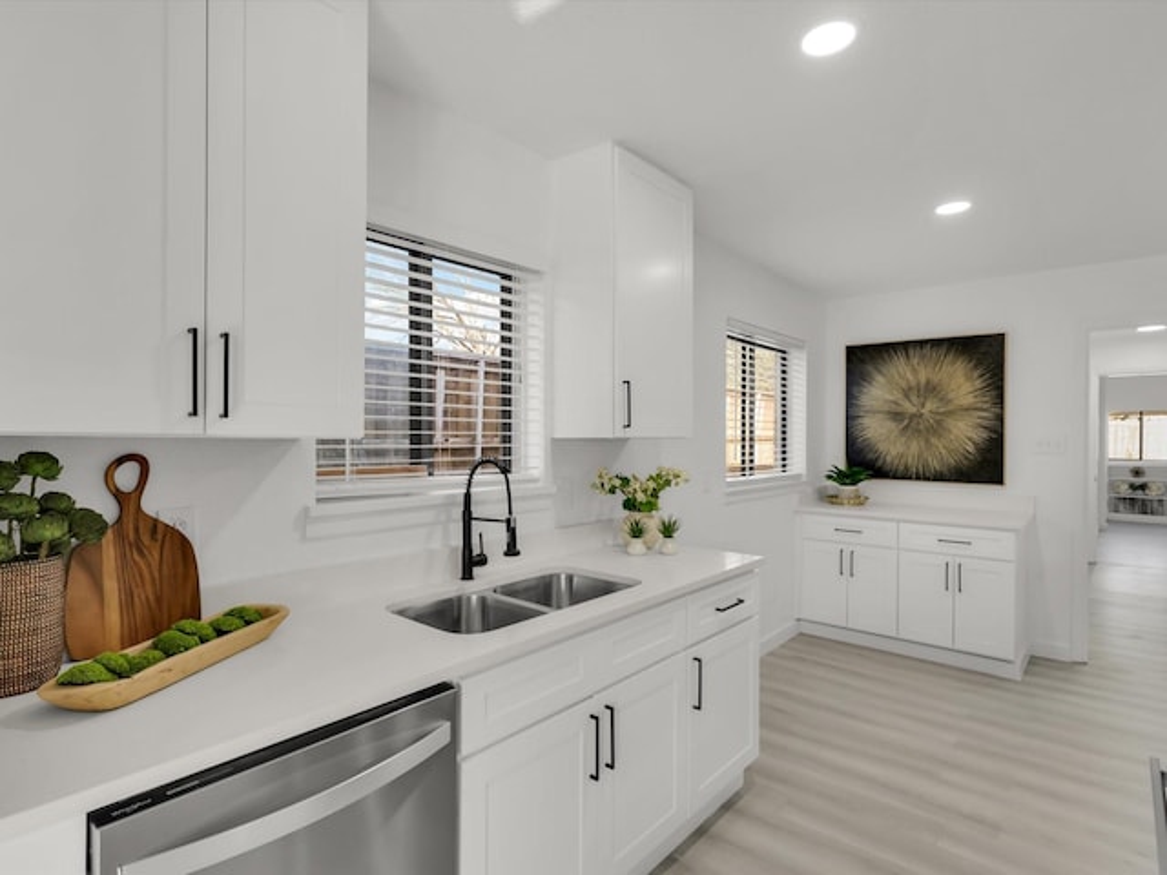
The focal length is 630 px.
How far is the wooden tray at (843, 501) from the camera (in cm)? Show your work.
Edge pixels: (824, 499), (868, 501)
Physical span: about 31.3 cm
Apparent span = sqrt((868 - 824)^2 + (501 - 499)^2) = 44 px
Distance from the camera = focal length * physical span / apparent span = 630 * 31.3 / 44 = 448.2 cm
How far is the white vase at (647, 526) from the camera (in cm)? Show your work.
Edge pixels: (620, 531), (659, 531)
Physical span: about 15.8 cm
Apparent span = 659 - 620 = 39 px
Distance from the camera = focal length * physical span / apparent span = 630 * 15.8 / 39 = 255.2 cm
